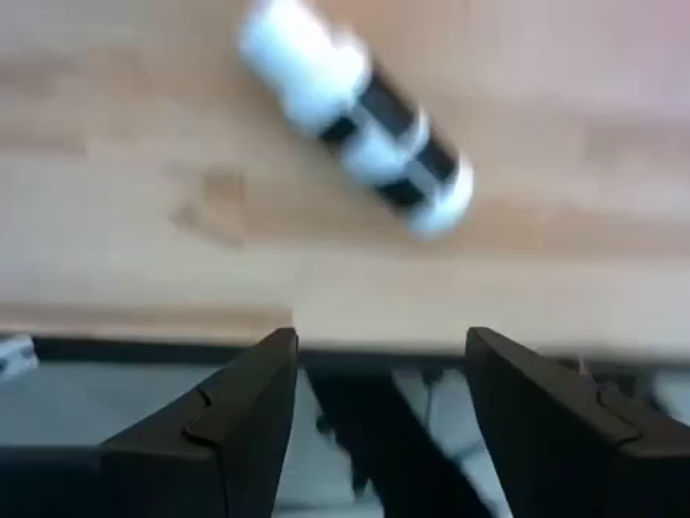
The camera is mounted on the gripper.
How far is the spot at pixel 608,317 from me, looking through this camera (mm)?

approximately 270 mm

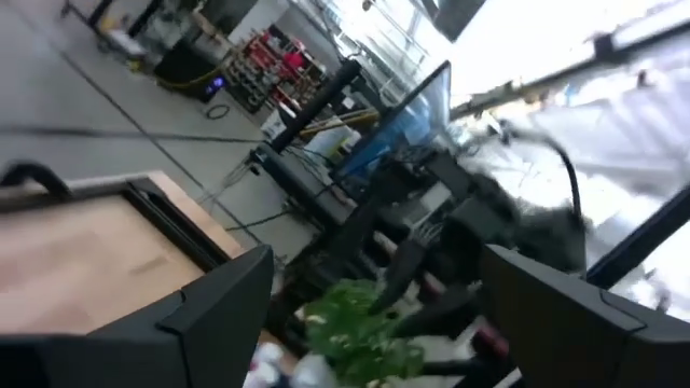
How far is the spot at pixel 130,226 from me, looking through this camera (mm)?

approximately 592 mm

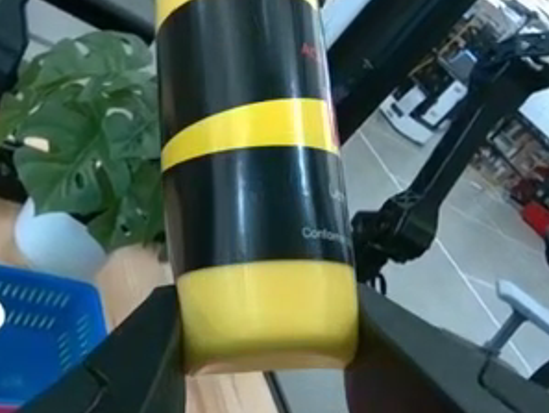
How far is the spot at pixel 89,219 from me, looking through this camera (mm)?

approximately 440 mm

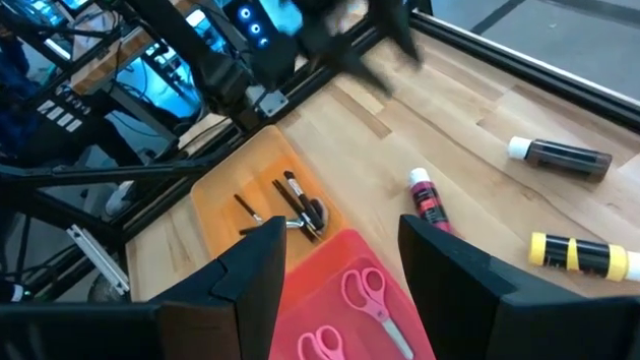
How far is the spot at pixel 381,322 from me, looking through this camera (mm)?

approximately 389 mm

